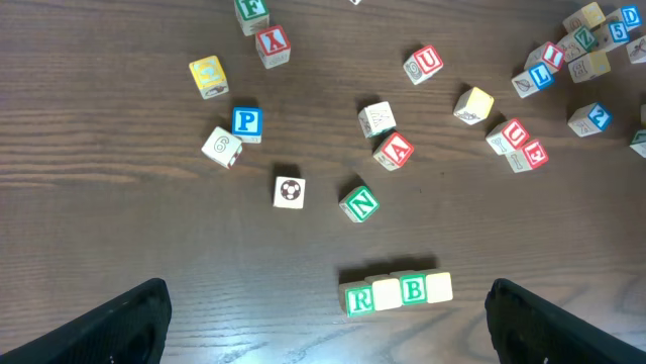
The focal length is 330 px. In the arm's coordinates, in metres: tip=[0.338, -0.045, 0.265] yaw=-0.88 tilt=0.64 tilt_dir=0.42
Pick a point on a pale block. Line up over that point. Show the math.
Pale block: pixel (290, 186)
Where the gripper would land: (274, 251)
Error right in the picture ≈ 0.012 m
Error up in the picture ≈ 0.066 m
Picture right, in the arm's axes = (cos(yaw), sin(yaw)) = (cos(-0.88), sin(-0.88)) = (0.637, -0.771)
Picture up, in the arm's axes = (-sin(yaw), cos(yaw)) = (0.771, 0.637)
Move = error right · picture right + error up · picture up = 0.012 · (0.637, -0.771) + 0.066 · (0.771, 0.637) = (0.059, 0.033) m
New position = tip + move = (0.338, -0.045) + (0.059, 0.033) = (0.397, -0.012) m
Length of the move = √(0.059² + 0.033²) = 0.068 m
Already lined up (within 0.02 m)? 0.068 ≥ 0.02, so no
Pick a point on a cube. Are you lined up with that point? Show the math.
Cube: pixel (425, 64)
Where the gripper would land: (274, 251)
Error right in the picture ≈ 0.168 m
Error up in the picture ≈ 0.219 m
Picture right, in the arm's axes = (cos(yaw), sin(yaw)) = (cos(-0.88), sin(-0.88)) = (0.637, -0.771)
Picture up, in the arm's axes = (-sin(yaw), cos(yaw)) = (0.771, 0.637)
Move = error right · picture right + error up · picture up = 0.168 · (0.637, -0.771) + 0.219 · (0.771, 0.637) = (0.276, 0.010) m
New position = tip + move = (0.338, -0.045) + (0.276, 0.010) = (0.614, -0.035) m
Length of the move = √(0.276² + 0.010²) = 0.276 m
Lined up (within 0.02 m)? 0.276 ≥ 0.02, so no
